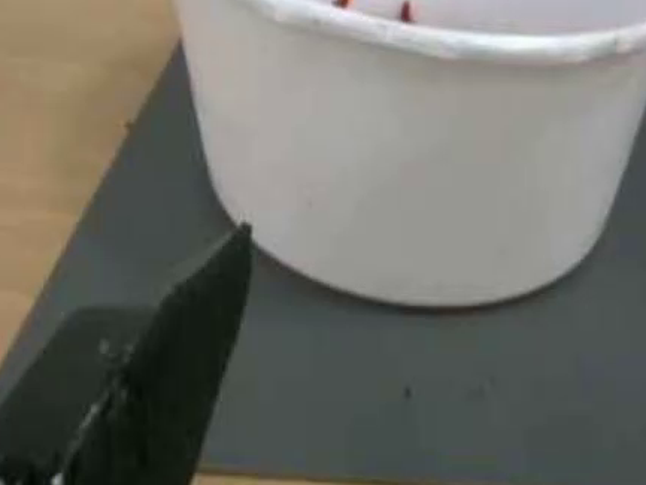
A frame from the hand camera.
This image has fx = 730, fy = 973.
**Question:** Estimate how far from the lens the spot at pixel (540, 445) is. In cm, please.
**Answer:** 23.1 cm

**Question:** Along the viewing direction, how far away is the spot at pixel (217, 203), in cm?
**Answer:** 31.9 cm

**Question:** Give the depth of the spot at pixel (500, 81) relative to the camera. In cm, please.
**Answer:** 21.5 cm

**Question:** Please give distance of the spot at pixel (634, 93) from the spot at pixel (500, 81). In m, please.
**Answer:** 0.069 m

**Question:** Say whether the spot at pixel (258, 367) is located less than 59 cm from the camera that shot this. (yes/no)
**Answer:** yes

